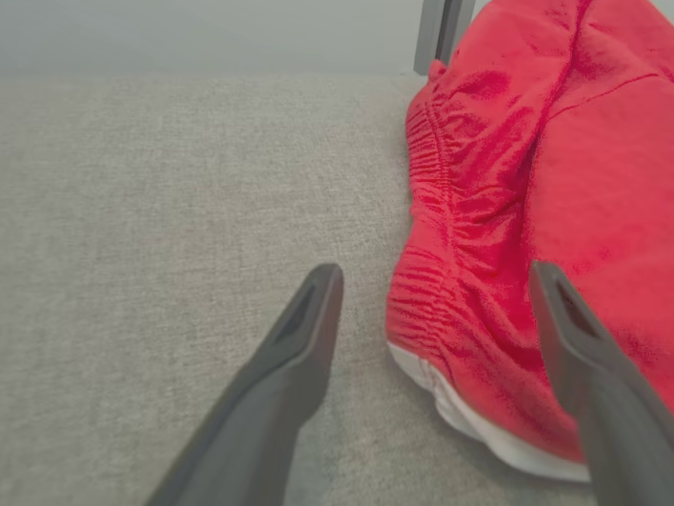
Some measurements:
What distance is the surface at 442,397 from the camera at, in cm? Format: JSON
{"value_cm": 12.5}
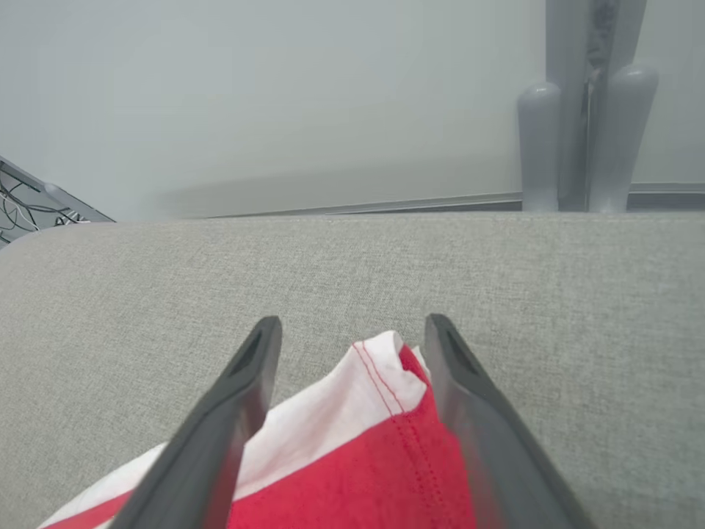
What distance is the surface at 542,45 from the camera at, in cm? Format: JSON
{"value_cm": 29.6}
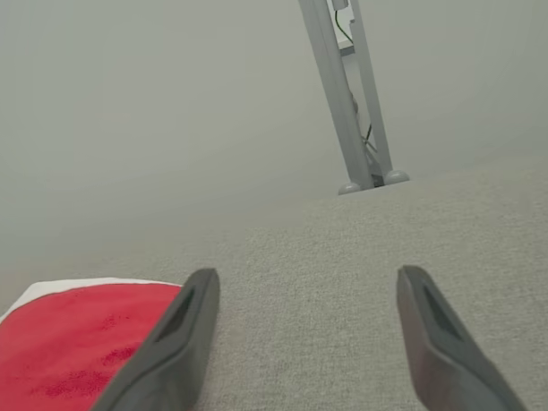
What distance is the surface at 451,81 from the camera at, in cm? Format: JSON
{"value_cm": 59.6}
